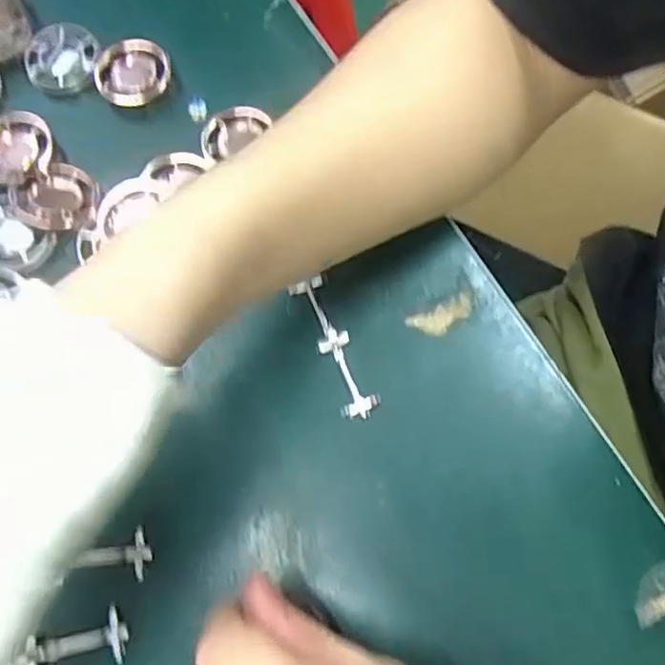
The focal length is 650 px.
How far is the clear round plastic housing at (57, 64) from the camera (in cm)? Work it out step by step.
Endpoints: (23, 55), (99, 54)
Actual size ≈ 4.1 cm
Apparent size = √((99 − 23)² + (55 − 54)²) = 76 px
Depth = focal length × actual size / apparent size = 650 × 4.1 / 76 = 35.1 cm
